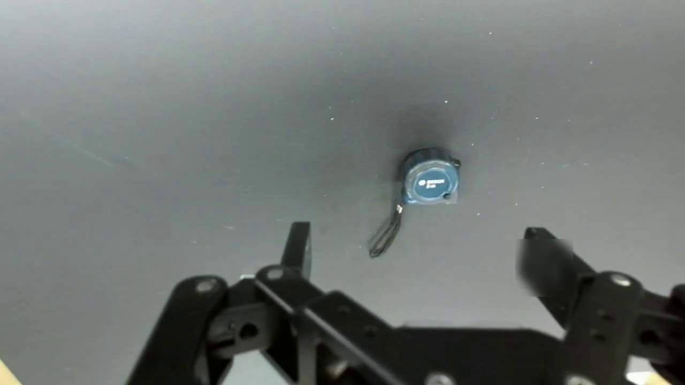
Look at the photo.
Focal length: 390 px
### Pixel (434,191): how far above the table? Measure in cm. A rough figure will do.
It's 3 centimetres up.

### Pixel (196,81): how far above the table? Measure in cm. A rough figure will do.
Its height is 0 centimetres.

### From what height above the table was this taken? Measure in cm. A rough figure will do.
It's 41 centimetres up.

